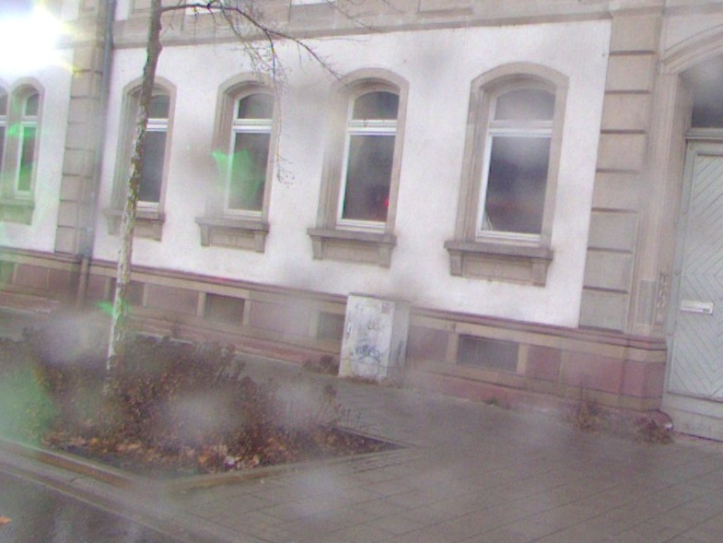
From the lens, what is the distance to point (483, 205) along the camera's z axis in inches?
444

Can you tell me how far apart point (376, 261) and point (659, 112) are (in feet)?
14.0

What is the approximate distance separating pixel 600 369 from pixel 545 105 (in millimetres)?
3187

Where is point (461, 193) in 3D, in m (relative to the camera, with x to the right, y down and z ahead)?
(1.26, -0.94, 11.27)

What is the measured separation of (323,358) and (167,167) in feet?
15.2

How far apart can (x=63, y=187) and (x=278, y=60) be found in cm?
503

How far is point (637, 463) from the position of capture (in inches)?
304

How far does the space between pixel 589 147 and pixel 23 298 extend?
36.8 ft

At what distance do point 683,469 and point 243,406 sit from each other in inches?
153

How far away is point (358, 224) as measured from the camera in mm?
12684

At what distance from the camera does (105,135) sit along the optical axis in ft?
54.1

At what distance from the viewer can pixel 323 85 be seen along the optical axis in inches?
514

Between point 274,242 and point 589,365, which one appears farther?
point 274,242

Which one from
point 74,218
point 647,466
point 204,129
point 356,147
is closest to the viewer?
point 647,466

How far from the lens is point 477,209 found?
11.3m

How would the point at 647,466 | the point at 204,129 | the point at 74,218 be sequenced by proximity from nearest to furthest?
the point at 647,466, the point at 204,129, the point at 74,218

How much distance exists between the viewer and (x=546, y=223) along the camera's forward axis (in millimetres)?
10359

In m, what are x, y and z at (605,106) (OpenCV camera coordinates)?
(2.73, -1.80, 9.98)

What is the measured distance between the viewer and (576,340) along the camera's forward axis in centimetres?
998

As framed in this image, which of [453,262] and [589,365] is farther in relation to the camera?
[453,262]

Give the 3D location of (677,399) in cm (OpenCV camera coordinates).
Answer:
(348, 136, 960)

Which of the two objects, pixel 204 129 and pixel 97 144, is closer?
pixel 204 129

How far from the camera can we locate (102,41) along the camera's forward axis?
646 inches
